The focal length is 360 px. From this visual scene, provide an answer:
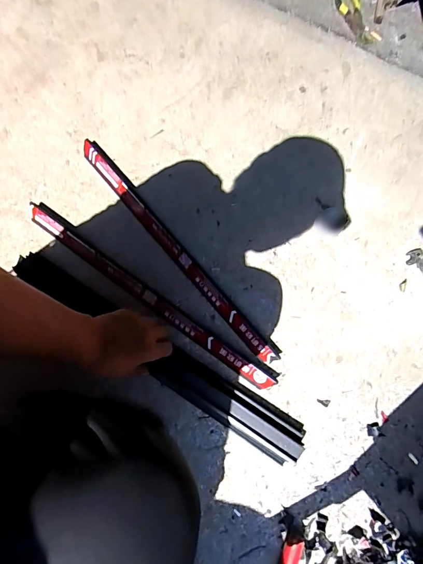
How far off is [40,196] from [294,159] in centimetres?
52.1

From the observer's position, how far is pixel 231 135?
766 millimetres

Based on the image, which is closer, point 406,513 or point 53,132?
point 406,513

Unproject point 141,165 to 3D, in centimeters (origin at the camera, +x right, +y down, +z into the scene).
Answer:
(-14.4, -23.8, 74.6)

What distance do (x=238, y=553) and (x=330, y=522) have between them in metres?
0.147

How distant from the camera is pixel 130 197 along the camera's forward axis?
706 mm

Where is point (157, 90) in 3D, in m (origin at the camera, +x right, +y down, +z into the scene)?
(-0.119, -0.426, 0.810)

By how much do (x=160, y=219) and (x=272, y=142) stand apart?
290 millimetres

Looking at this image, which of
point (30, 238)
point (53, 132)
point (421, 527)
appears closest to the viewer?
point (421, 527)

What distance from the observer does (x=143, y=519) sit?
17.0 centimetres

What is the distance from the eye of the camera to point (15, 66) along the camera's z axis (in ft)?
2.815

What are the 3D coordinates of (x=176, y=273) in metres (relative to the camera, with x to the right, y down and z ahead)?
(-0.065, -0.016, 0.674)

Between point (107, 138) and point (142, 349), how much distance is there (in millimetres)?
497

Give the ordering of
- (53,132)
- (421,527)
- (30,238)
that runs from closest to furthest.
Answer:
(421,527) → (30,238) → (53,132)

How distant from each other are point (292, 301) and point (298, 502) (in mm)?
318

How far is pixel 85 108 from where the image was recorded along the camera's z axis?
80.5 cm

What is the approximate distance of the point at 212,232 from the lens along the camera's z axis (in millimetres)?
702

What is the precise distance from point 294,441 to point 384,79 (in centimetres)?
78.6

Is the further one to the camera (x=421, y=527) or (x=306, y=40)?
(x=306, y=40)

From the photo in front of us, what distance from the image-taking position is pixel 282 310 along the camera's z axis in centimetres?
64.9

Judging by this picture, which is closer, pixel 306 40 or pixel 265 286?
pixel 265 286

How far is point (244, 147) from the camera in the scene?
0.752m

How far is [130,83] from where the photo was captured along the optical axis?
0.833 metres
